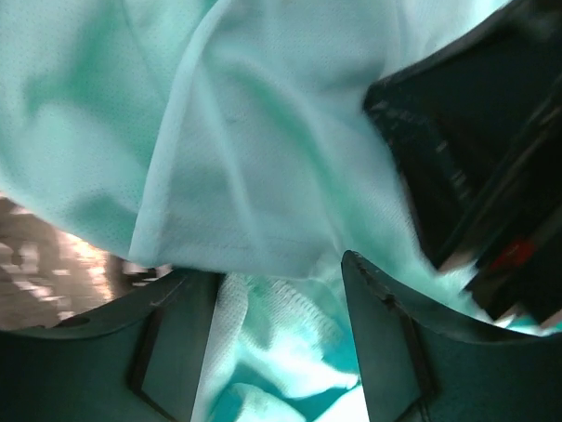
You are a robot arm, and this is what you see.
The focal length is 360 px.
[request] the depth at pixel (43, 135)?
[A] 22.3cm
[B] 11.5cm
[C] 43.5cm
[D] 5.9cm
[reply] [B]
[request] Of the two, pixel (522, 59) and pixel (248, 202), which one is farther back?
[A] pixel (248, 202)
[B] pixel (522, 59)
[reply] [A]
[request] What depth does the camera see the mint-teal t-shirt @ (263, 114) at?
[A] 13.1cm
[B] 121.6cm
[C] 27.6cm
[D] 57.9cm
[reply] [A]
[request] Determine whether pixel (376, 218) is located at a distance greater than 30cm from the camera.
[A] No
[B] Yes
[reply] [A]
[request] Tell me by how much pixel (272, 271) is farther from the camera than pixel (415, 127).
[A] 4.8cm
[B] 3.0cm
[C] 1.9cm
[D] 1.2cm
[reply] [B]
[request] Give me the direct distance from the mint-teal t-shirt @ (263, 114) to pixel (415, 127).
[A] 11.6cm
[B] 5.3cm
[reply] [B]
